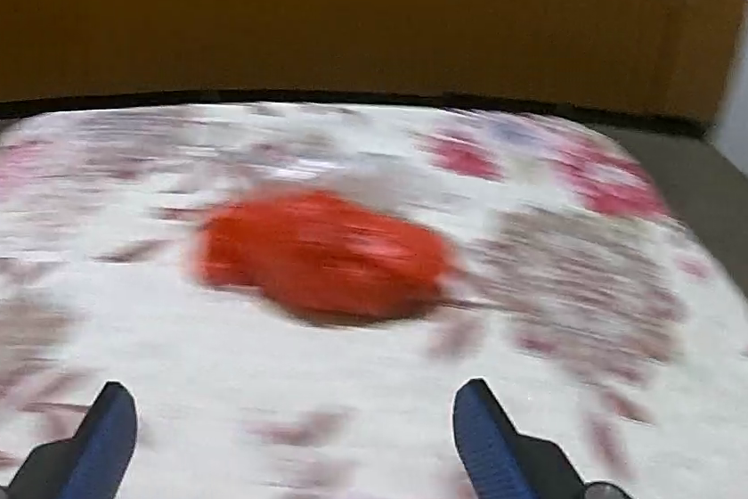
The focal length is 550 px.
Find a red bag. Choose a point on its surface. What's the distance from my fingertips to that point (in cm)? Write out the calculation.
Where the fingertips would meet: at (295, 397), depth ≈ 13.1 cm
Red bag: at (317, 254), depth ≈ 24.5 cm
Forward = object depth − fingertip depth = 24.5 − 13.1 = 11.4 cm
Right of the fingertips ≈ 1.0 cm
Down from the fingertips ≈ -3.5 cm
Total distance = √(forward² + right² + down²) = √(11.4² + 1.0² + (-3.5)²) = 12.0 cm
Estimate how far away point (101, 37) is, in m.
1.51
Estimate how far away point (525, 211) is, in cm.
33.4
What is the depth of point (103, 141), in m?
0.40
